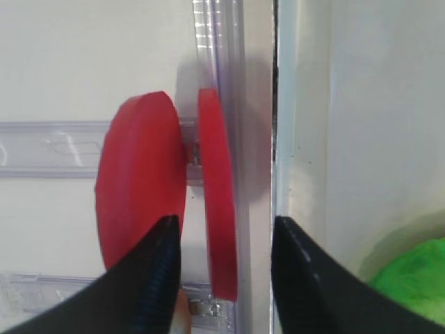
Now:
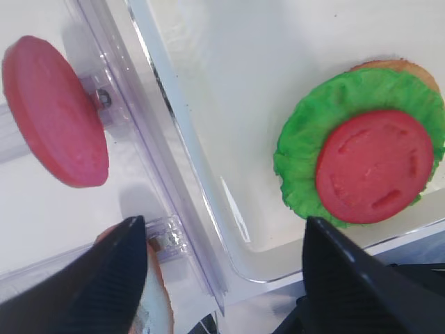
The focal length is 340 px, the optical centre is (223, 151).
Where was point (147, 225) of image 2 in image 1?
[192, 287]
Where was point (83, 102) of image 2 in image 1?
[177, 166]
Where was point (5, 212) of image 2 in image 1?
[55, 223]
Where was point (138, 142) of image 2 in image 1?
hidden
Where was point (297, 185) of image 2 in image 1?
hidden
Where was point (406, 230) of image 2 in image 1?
out of view
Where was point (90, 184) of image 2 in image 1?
hidden
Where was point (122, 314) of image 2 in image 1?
on the gripper
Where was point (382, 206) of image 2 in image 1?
out of view
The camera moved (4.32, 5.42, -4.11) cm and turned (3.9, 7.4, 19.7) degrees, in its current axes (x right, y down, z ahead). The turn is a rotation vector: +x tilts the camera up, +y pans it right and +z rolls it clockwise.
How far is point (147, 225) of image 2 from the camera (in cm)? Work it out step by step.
In image 1: (192, 287)
Lens distortion: small
With the camera's turn undone = (192, 287) rotated by (-3.9, -7.4, -19.7) degrees = (200, 326)
Parallax in y = 326 - 225 = 101 px
Pixels from centre = 326 - 151 = 175 px
Depth = (focal length * move down - pixels from centre * move ahead) / parallax = (340 * 5.42 - 175 * (-4.11)) / 101 = (1842.8 - (-719.25)) / 101 = 2562.05 / 101 = 25.4 cm
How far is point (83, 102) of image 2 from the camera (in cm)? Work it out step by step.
In image 1: (177, 166)
Lens distortion: small
With the camera's turn undone = (177, 166) rotated by (-3.9, -7.4, -19.7) degrees = (144, 212)
Parallax in y = 212 - 102 = 110 px
Pixels from centre = 212 - 151 = 61 px
Depth = (focal length * move down - pixels from centre * move ahead) / parallax = (340 * 5.42 - 61 * (-4.11)) / 110 = (1842.8 - (-250.71)) / 110 = 2093.51 / 110 = 19.0 cm
